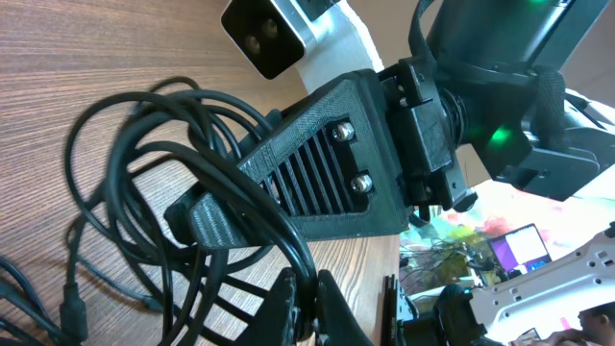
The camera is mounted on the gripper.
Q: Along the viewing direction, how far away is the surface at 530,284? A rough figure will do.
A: The image puts the surface at 530,284 at a depth of 39 cm.
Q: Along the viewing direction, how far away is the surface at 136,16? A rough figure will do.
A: The image puts the surface at 136,16 at a depth of 33 cm.
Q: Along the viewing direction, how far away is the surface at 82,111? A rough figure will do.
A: The image puts the surface at 82,111 at a depth of 24 cm.
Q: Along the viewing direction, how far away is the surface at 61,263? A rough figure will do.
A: The image puts the surface at 61,263 at a depth of 19 cm.
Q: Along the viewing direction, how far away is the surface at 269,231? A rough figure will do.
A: The image puts the surface at 269,231 at a depth of 10 cm.
